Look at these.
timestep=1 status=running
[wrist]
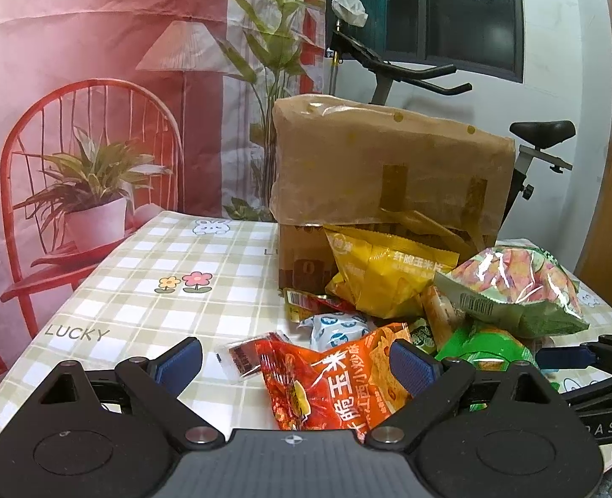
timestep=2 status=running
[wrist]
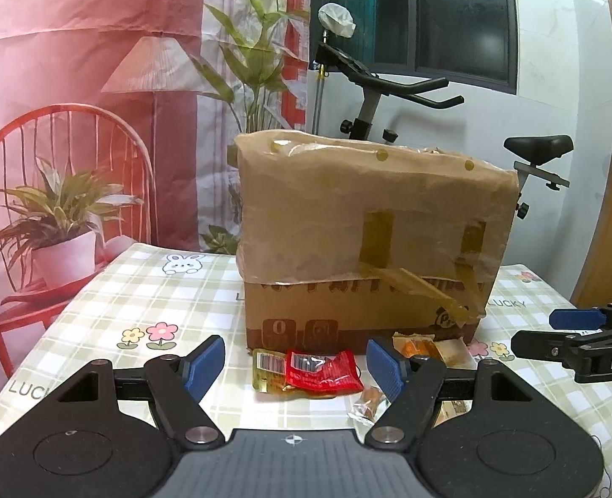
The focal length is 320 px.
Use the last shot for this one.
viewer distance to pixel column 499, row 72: 39.0 inches
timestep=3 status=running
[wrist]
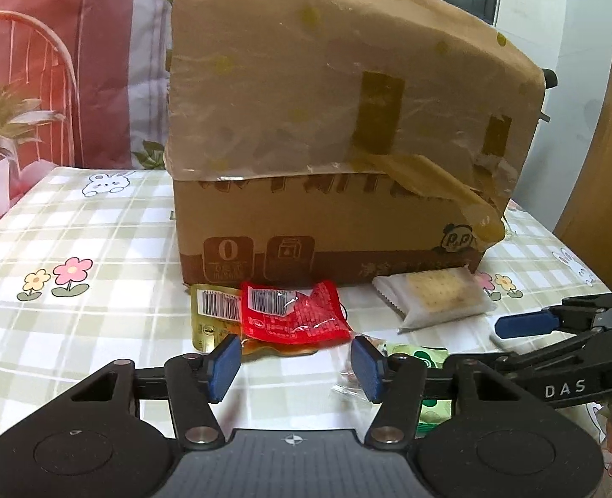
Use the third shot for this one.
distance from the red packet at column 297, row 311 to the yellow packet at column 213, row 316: 2.3 inches
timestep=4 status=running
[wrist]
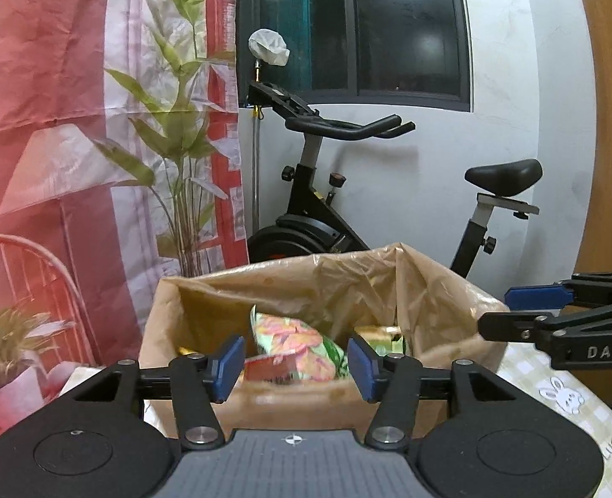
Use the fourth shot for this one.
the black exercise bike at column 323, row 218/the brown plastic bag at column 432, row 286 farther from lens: the black exercise bike
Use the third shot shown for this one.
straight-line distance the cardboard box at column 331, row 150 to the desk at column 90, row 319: 8.2 inches
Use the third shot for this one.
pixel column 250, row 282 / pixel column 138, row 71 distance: 20.1 inches
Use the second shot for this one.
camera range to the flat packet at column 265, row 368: 11.7 inches
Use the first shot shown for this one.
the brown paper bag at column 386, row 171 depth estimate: 12.4 inches
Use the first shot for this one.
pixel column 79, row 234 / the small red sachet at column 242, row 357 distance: 17.6 inches
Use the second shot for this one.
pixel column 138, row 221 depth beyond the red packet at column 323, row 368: 10.9 inches
